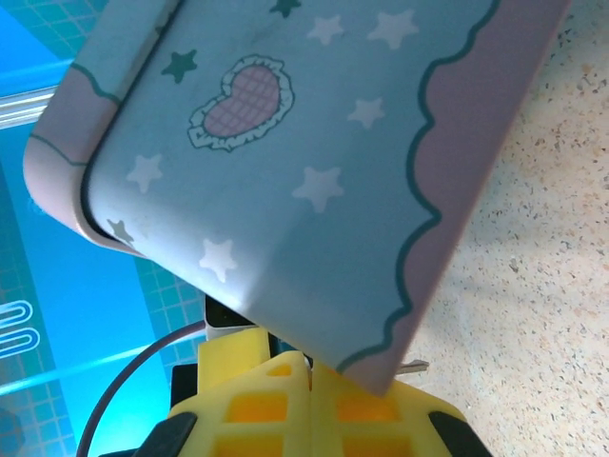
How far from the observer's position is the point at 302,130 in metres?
0.066

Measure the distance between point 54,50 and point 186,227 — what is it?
28.10 inches

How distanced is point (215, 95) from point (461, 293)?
27.9 centimetres

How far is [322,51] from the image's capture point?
6.7cm

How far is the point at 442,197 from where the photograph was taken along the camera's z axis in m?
0.061

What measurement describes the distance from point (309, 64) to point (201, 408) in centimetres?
6.4

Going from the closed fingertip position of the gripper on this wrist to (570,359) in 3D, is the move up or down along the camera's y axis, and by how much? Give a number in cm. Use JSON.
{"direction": "down", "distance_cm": 3.3}

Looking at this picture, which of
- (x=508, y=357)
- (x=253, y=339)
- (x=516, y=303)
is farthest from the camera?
(x=508, y=357)

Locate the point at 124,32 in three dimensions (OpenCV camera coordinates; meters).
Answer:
(-0.037, -0.040, 0.075)

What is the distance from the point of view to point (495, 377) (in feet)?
0.913

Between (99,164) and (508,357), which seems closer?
(99,164)

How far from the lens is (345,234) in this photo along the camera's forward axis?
0.204 ft

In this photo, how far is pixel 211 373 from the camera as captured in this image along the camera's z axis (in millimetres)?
125

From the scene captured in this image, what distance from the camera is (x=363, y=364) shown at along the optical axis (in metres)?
0.061

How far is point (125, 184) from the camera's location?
0.236 feet

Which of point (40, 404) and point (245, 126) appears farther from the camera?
point (40, 404)

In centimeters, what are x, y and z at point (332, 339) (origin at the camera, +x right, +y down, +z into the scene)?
(0.4, 1.8, 6.2)

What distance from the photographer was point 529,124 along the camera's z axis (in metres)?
0.181

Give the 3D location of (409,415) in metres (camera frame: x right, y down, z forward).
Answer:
(0.017, 0.031, 0.062)

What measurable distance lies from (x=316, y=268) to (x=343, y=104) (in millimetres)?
29

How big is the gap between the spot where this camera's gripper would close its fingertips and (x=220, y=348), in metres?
0.048

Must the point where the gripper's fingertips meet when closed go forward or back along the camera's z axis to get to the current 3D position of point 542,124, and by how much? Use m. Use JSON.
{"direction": "forward", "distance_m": 0.080}

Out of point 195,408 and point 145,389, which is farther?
point 145,389

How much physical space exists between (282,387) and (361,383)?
1.7 centimetres

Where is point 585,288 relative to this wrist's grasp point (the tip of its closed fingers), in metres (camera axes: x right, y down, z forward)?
(0.130, -0.009, 0.080)

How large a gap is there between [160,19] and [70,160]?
33 millimetres

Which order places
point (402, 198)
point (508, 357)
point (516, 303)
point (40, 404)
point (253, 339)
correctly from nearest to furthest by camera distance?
point (402, 198) → point (253, 339) → point (516, 303) → point (508, 357) → point (40, 404)
